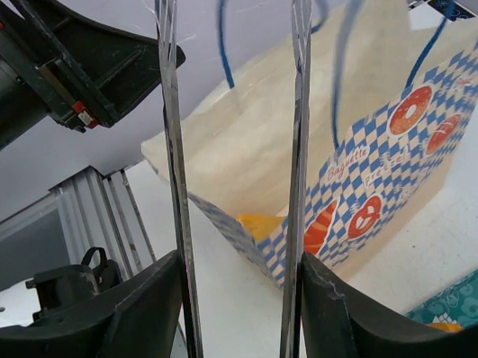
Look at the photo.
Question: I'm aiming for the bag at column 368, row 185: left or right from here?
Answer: right

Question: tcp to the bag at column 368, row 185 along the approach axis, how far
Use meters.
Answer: 0.145

